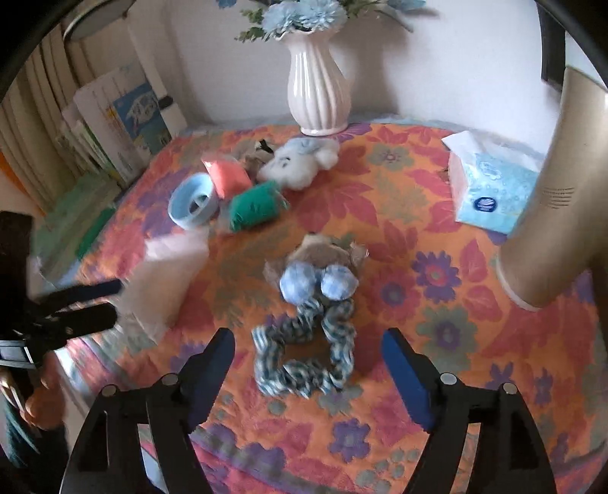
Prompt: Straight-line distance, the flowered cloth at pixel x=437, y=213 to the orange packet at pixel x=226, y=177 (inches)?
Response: 8.2 in

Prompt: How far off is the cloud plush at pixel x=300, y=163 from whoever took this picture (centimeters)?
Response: 21.4 cm

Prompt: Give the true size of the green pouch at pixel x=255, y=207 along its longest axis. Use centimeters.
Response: 5.3 cm

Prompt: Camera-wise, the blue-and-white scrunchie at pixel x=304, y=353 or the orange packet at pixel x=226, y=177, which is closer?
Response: the blue-and-white scrunchie

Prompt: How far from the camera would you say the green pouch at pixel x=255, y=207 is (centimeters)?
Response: 19.8 cm

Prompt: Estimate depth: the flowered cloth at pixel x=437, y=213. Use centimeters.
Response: 18.8 cm

